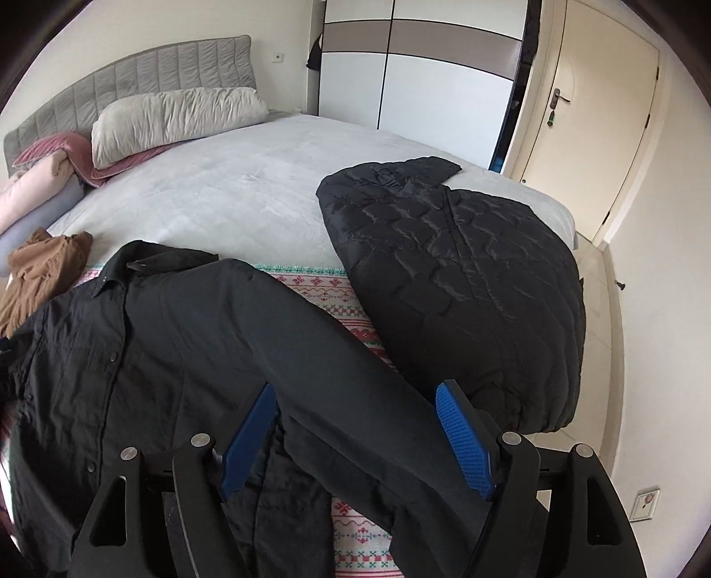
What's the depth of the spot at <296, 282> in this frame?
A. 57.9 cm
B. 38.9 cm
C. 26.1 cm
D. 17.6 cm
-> B.
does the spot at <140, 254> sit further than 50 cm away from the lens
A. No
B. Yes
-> A.
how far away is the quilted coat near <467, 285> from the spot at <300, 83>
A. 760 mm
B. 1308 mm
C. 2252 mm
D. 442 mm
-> C.
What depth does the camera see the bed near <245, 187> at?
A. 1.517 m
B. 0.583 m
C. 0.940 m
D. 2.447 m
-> B.
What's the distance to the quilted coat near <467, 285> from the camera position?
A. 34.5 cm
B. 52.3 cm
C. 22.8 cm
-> A.
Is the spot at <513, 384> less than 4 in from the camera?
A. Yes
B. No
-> B.
